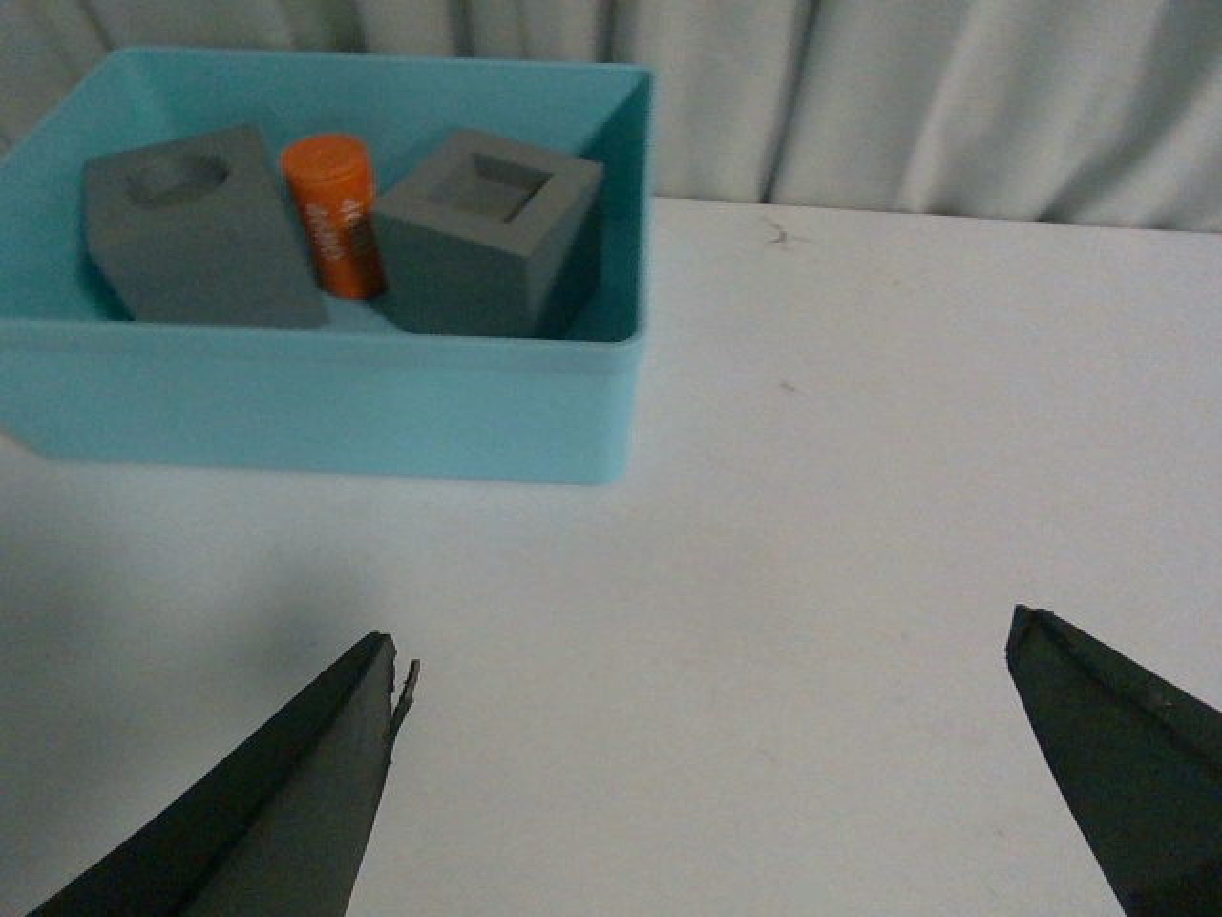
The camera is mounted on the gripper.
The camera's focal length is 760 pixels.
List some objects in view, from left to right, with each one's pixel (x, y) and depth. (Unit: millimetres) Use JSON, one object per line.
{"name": "gray block", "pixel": [193, 230], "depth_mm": 364}
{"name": "orange pill bottle", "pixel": [329, 176], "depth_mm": 389}
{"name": "gray block", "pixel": [491, 234], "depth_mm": 362}
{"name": "white curtain", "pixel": [1085, 111], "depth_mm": 470}

